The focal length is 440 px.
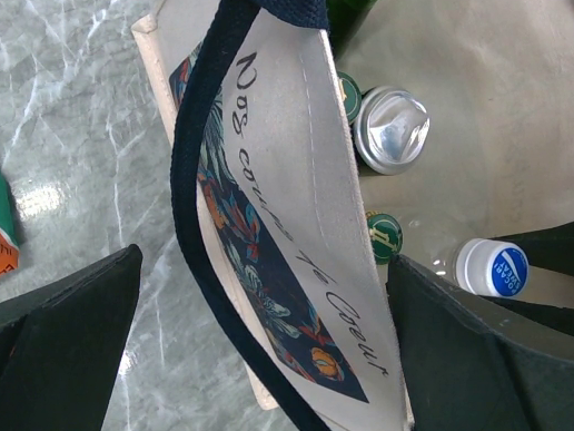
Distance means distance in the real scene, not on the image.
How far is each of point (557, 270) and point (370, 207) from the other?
0.590ft

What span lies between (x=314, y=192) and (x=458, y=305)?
6.9 cm

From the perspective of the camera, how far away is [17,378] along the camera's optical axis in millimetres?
80

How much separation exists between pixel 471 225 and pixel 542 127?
8.3 centimetres

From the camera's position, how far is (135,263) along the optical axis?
0.478ft

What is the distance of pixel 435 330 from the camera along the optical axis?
0.104m

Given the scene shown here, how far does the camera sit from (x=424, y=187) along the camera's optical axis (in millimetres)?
336

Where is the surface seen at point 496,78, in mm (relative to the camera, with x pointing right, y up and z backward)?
(125, 82, -258)

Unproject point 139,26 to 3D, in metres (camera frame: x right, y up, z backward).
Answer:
(-0.116, 0.149, -0.337)

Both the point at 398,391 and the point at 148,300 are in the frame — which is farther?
the point at 148,300

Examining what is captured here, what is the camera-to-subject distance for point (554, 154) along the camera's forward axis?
24.4 cm

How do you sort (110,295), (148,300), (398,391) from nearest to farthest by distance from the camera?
(110,295) < (398,391) < (148,300)

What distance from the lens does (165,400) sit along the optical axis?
350 millimetres

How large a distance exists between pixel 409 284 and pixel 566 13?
178mm

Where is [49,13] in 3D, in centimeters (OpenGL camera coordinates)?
(-17.8, 15.1, -31.7)

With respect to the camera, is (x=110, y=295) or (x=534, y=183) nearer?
(x=110, y=295)

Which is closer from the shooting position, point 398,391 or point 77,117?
point 398,391

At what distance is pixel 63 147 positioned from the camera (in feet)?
1.053

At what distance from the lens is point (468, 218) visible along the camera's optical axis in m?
0.307

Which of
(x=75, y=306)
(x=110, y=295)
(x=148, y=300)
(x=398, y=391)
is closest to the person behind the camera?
(x=75, y=306)

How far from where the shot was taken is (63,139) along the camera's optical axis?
32.1 centimetres

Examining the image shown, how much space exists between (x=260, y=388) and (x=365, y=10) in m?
0.308

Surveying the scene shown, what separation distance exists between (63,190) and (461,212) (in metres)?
0.292
